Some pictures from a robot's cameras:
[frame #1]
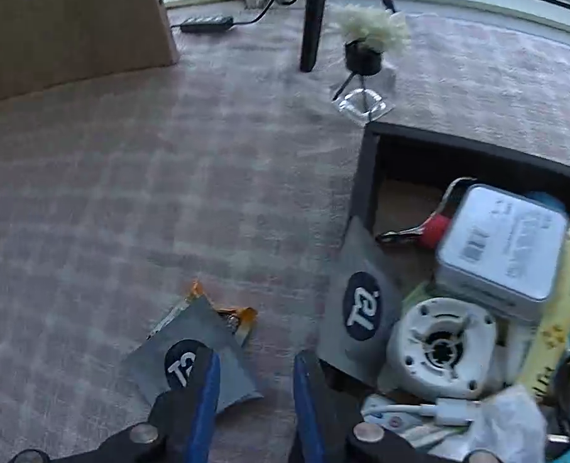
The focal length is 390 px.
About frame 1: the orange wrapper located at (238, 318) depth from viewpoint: 24 centimetres
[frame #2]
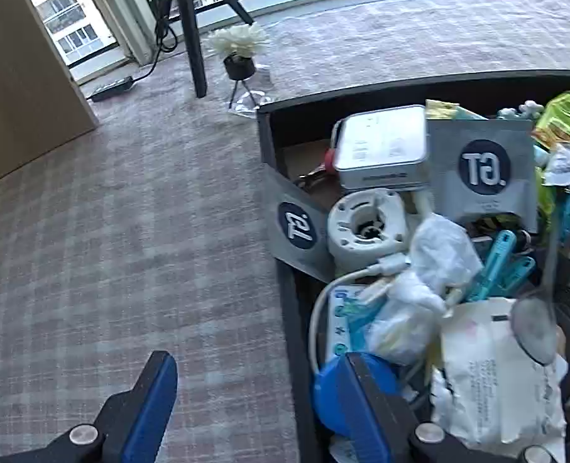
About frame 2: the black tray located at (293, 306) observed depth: 23 centimetres
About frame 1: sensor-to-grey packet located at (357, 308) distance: 20 centimetres
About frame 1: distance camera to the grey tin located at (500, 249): 18 centimetres
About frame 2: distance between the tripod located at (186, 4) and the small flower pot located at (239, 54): 10 centimetres
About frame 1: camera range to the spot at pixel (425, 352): 18 centimetres
